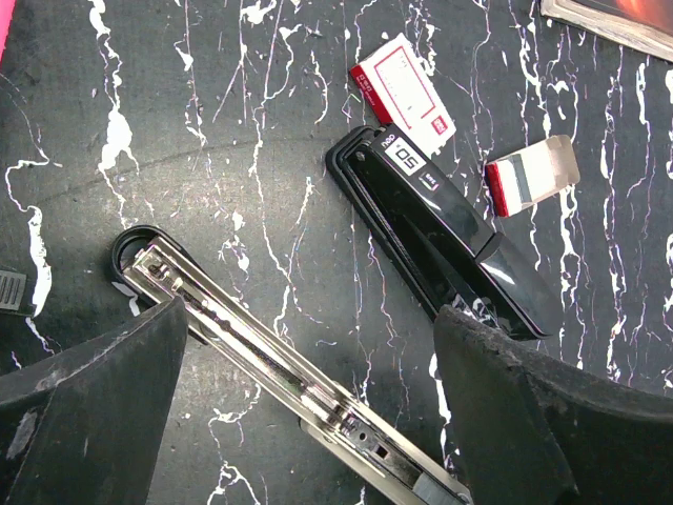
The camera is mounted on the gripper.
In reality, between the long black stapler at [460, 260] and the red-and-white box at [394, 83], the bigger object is the long black stapler.
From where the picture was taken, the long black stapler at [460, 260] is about 24 centimetres away.
